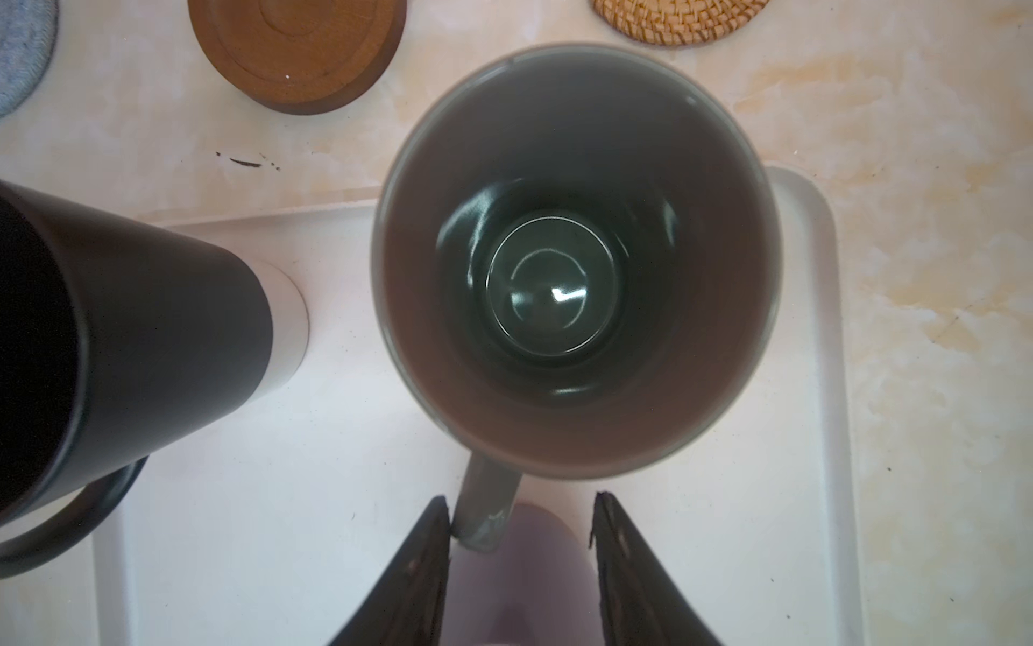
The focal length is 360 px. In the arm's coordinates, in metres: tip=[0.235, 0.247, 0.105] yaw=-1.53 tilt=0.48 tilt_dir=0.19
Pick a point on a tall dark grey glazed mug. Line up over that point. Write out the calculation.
Tall dark grey glazed mug: pixel (152, 330)
Where the gripper would land: (531, 415)
Offset right in the image ≈ -0.104 m
Offset up in the image ≈ 0.045 m
Image right, in the arm's axes = (cos(yaw), sin(yaw)) = (cos(-1.53), sin(-1.53)) = (0.041, -0.999)
Image up, in the arm's axes = (-sin(yaw), cos(yaw)) = (0.999, 0.041)
Move = offset right · image right + offset up · image up = -0.104 · (0.041, -0.999) + 0.045 · (0.999, 0.041) = (0.041, 0.106) m
Goal = tip + move = (0.235, 0.247) + (0.041, 0.106) = (0.276, 0.353) m
Length of the move = √(0.041² + 0.106²) = 0.114 m
Already lined up (within 0.02 m)? 0.114 ≥ 0.02, so no
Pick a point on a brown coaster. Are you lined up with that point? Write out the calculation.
Brown coaster: pixel (303, 55)
Where the gripper would land: (531, 415)
Offset right in the image ≈ -0.115 m
Offset up in the image ≈ 0.172 m
Image right, in the arm's axes = (cos(yaw), sin(yaw)) = (cos(-1.53), sin(-1.53)) = (0.041, -0.999)
Image up, in the arm's axes = (-sin(yaw), cos(yaw)) = (0.999, 0.041)
Move = offset right · image right + offset up · image up = -0.115 · (0.041, -0.999) + 0.172 · (0.999, 0.041) = (0.167, 0.122) m
Goal = tip + move = (0.235, 0.247) + (0.167, 0.122) = (0.402, 0.369) m
Length of the move = √(0.167² + 0.122²) = 0.207 m
Lined up (within 0.02 m)? 0.207 ≥ 0.02, so no
